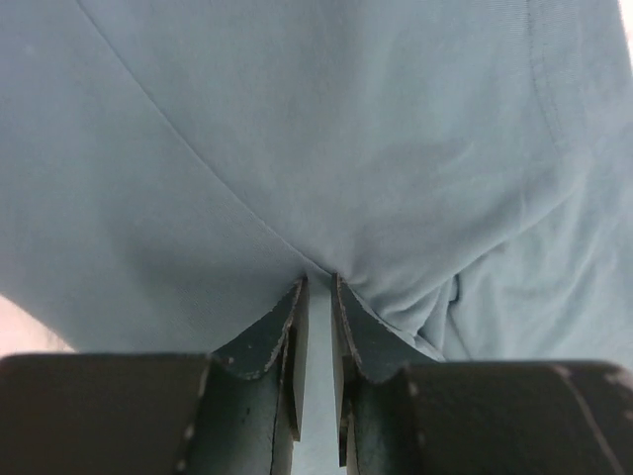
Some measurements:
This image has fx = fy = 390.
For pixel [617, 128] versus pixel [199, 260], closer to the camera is pixel [199, 260].
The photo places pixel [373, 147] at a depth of 0.15 metres.
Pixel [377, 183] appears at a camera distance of 0.15 metres.
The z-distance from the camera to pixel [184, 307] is 0.14 metres.
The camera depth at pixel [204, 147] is 0.13 metres.
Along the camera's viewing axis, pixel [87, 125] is 0.11 metres out.
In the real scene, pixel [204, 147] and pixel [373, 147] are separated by 0.06 metres, point to point.
